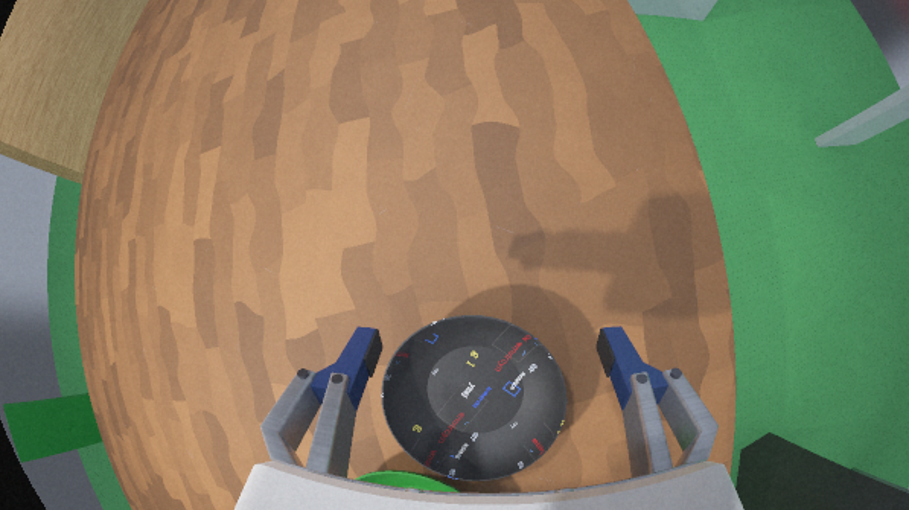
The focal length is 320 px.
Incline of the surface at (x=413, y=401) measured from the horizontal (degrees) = 36
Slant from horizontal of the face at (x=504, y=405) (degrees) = 0
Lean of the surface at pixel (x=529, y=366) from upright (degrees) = 56
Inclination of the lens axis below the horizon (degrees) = 81
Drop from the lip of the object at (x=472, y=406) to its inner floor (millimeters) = 28
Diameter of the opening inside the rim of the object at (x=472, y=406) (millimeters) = 113
